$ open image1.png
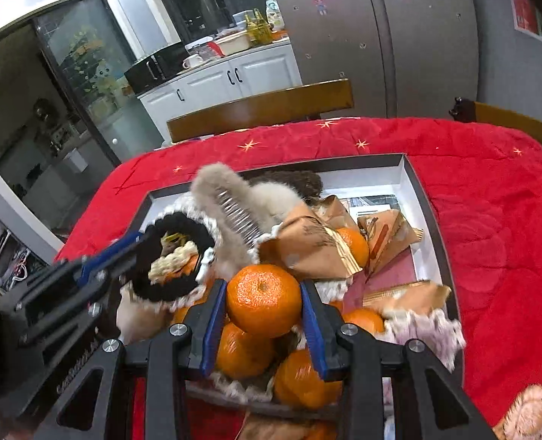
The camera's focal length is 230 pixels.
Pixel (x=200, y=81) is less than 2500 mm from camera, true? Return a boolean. True
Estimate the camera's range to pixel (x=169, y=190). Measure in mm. 277 mm
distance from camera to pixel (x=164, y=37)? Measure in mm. 1389 mm
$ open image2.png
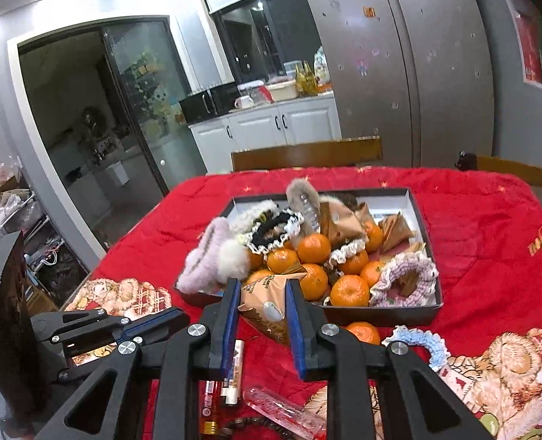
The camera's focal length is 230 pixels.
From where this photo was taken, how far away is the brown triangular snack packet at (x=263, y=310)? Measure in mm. 115 mm
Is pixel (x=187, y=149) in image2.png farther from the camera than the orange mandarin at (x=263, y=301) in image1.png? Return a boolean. True
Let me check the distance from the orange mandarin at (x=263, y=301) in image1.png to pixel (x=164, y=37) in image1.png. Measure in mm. 2261 mm
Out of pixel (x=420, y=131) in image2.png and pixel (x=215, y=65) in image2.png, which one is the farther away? Pixel (x=215, y=65) in image2.png
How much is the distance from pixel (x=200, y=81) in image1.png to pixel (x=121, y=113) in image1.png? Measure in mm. 780 mm
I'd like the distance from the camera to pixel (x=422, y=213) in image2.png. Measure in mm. 321 mm
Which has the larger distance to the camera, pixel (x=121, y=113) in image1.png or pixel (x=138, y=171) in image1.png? Pixel (x=121, y=113) in image1.png
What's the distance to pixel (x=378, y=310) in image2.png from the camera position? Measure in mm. 187 mm
